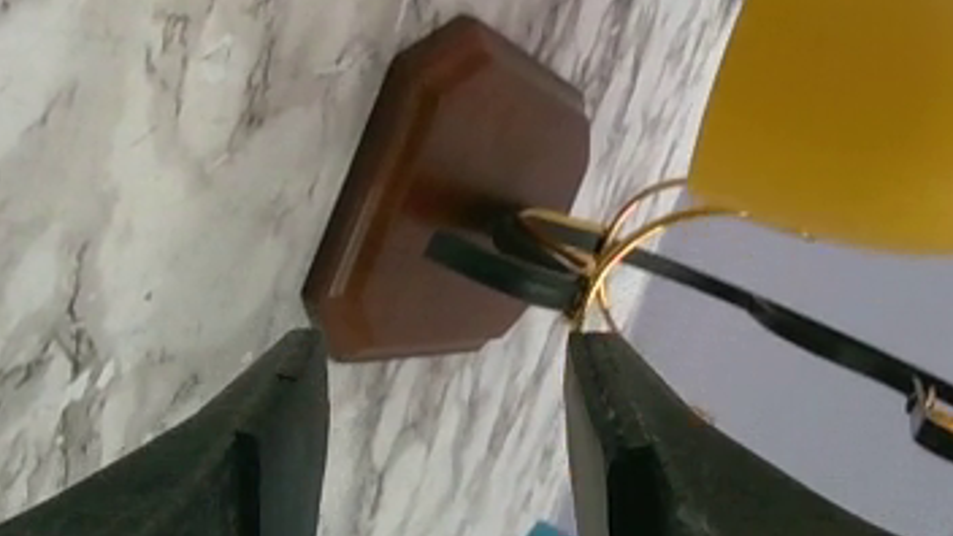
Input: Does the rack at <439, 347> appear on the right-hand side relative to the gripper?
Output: no
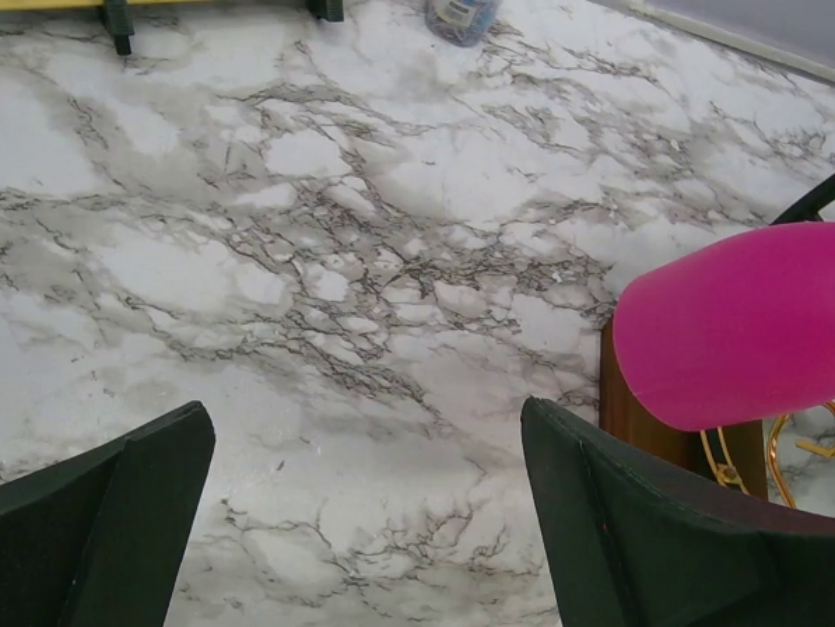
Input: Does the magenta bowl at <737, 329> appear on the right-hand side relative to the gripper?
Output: yes
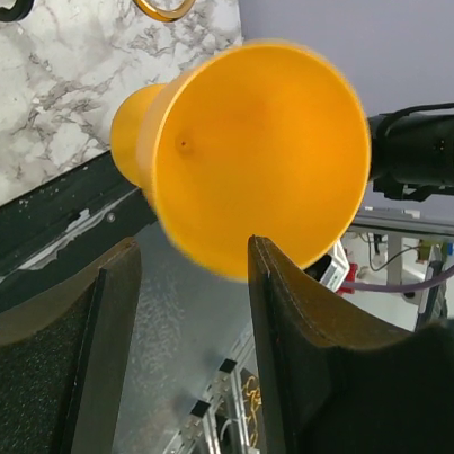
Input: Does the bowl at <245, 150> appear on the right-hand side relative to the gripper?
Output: yes
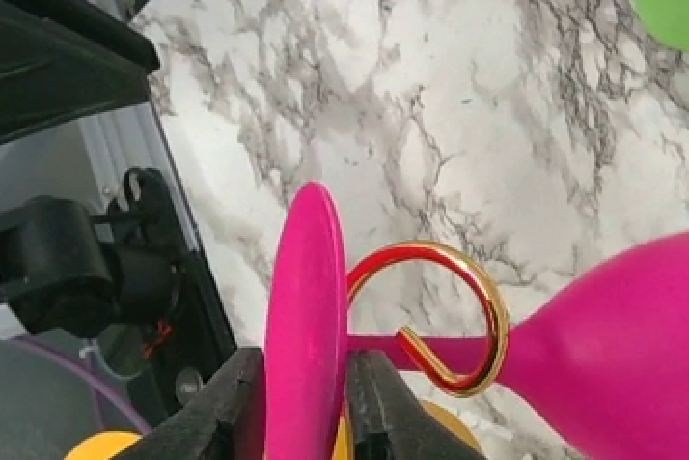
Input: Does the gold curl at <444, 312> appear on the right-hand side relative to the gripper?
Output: yes
